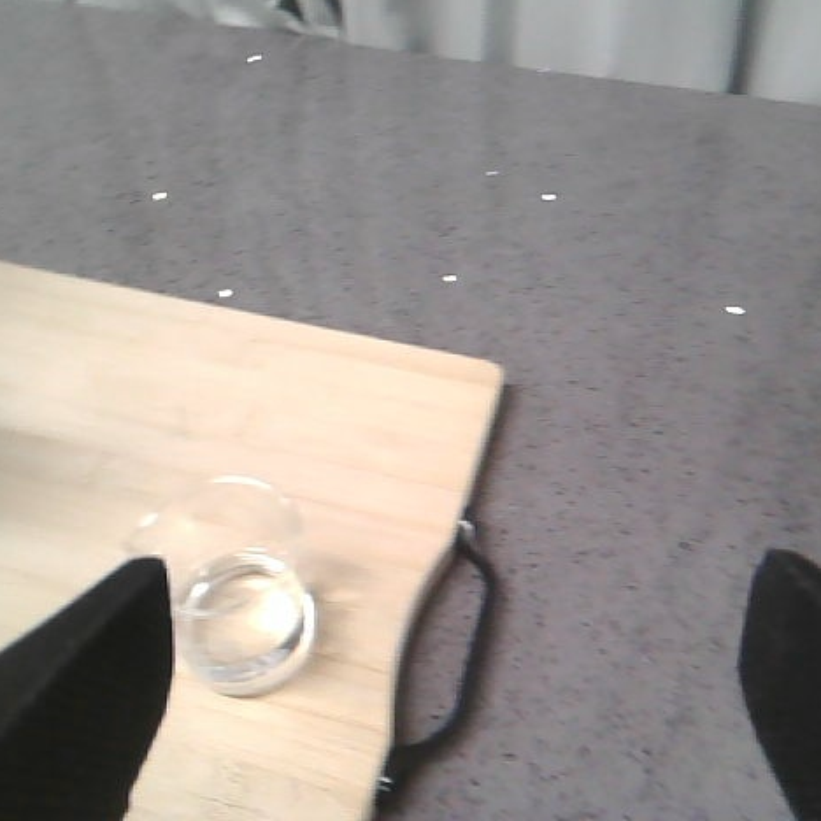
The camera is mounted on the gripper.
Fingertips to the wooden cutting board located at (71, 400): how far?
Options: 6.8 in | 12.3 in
12.3 in
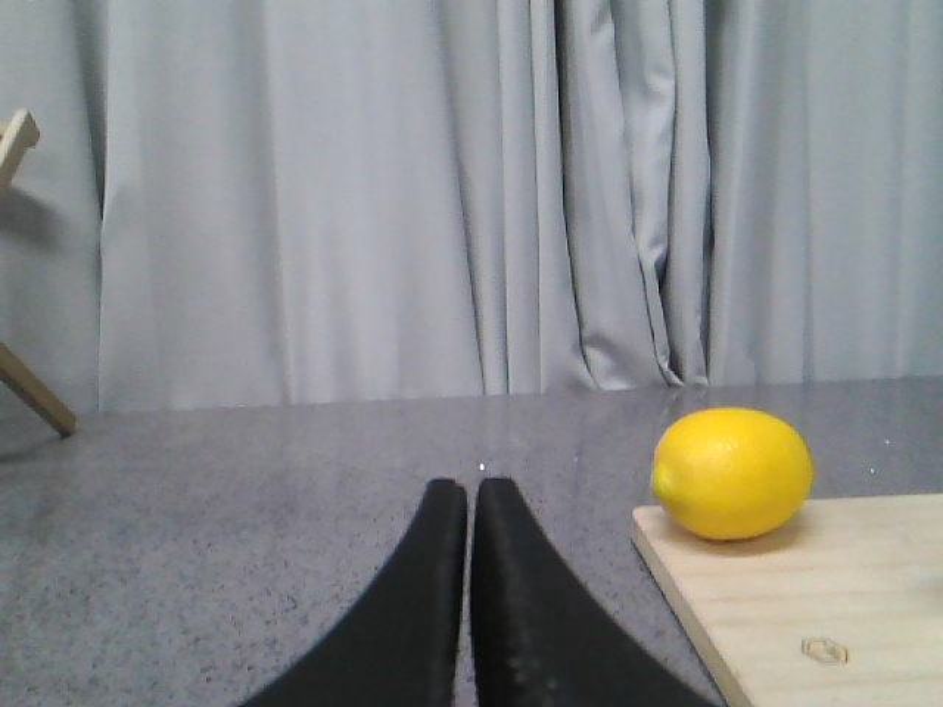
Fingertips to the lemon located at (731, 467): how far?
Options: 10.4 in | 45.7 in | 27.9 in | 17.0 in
10.4 in
